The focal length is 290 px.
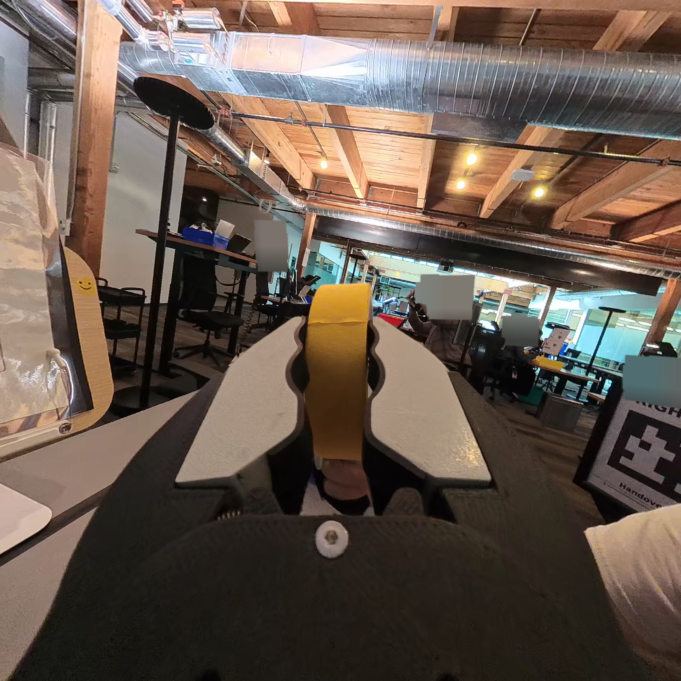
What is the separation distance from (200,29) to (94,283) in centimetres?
320.0

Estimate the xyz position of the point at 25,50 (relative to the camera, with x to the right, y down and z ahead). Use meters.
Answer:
(-2.922, -2.685, 2.649)

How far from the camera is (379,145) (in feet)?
14.856

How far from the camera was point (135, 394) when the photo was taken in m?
1.969

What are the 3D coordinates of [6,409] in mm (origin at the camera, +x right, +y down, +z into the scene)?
(-341, 70, 292)

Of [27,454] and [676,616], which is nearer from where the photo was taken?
[676,616]

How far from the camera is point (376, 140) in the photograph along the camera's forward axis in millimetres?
4417

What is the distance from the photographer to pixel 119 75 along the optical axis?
2.592 m

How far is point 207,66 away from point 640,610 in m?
3.519

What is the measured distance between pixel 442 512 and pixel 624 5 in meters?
2.783

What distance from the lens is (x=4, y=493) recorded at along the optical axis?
37.8cm

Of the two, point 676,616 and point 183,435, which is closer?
point 183,435

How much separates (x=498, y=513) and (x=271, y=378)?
6.7 cm

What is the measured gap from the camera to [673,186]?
3.839m

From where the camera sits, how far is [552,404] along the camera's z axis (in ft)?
12.463

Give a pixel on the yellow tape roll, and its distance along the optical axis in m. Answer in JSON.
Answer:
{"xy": [337, 371], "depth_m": 0.118}

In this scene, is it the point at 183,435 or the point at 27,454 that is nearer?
the point at 183,435

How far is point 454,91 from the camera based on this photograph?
1.997m
